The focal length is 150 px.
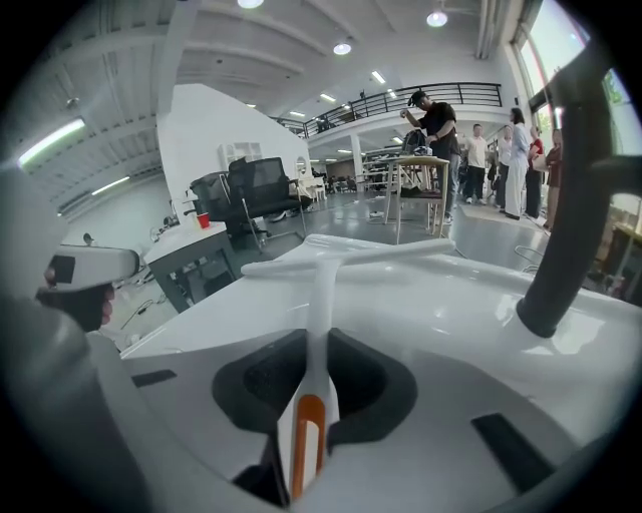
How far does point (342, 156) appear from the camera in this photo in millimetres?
6082

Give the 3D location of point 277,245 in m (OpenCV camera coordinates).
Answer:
(-0.488, -0.098, 1.653)

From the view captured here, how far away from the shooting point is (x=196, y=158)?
2265 millimetres

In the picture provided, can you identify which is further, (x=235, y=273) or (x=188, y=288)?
(x=188, y=288)

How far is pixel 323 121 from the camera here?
5.310 m

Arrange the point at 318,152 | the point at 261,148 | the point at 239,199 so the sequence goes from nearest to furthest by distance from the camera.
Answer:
the point at 239,199
the point at 261,148
the point at 318,152

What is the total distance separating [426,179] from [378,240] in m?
0.810

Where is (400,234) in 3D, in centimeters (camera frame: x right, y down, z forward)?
(80.3, -20.0, 142.1)

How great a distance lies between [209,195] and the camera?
1.797 metres

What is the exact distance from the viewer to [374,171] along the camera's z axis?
5.255 m

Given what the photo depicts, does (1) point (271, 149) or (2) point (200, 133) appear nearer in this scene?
(2) point (200, 133)

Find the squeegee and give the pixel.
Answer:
(321,291)

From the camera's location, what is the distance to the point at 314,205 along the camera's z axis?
4005 mm

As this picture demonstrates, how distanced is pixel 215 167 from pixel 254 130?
1458 millimetres

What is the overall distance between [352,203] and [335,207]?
51.8 cm

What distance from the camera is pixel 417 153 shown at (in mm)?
1209

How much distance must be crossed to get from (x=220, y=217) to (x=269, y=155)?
9.388 feet

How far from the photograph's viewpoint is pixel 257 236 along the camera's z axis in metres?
2.041
